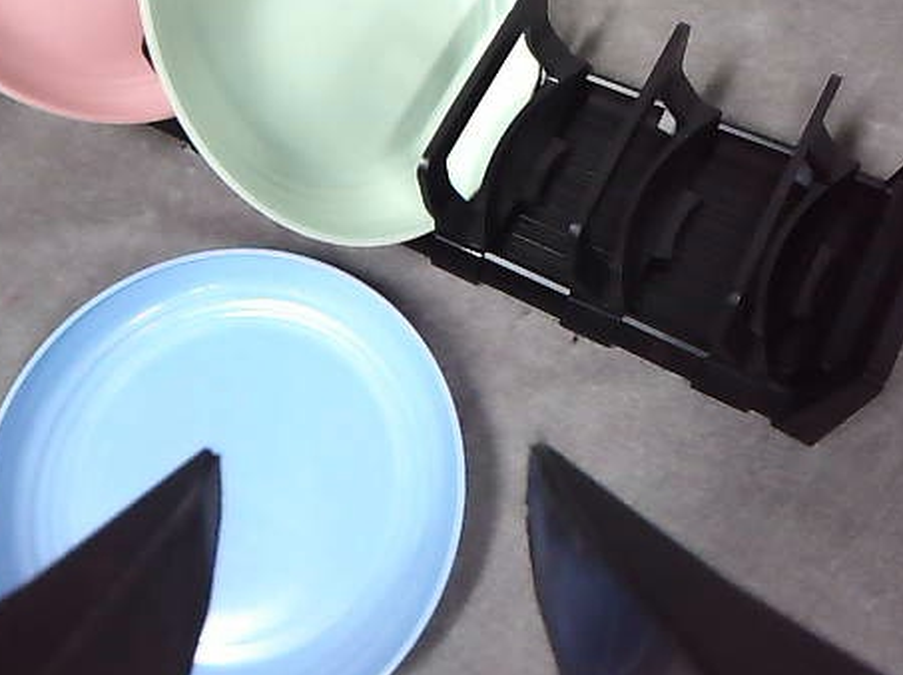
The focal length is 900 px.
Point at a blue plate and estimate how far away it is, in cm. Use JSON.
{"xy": [266, 359], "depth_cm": 39.6}
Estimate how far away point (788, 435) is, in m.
0.361
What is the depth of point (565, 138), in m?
0.423
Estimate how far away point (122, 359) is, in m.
0.398
